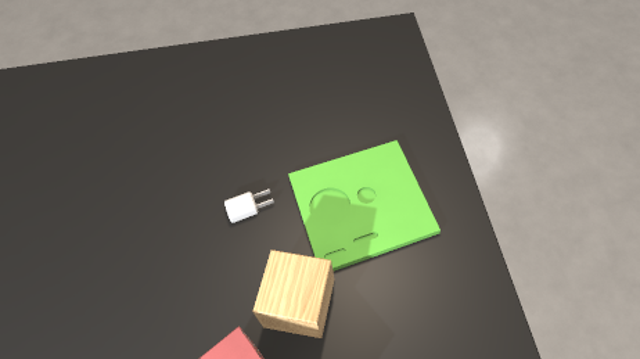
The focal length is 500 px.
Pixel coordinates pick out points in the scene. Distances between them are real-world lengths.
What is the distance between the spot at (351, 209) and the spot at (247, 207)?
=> around 0.108 m
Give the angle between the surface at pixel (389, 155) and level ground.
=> around 0 deg
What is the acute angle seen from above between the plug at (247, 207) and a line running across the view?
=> around 21 deg
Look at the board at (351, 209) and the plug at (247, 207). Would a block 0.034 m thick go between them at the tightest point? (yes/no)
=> no
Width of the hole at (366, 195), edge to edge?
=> around 0.020 m
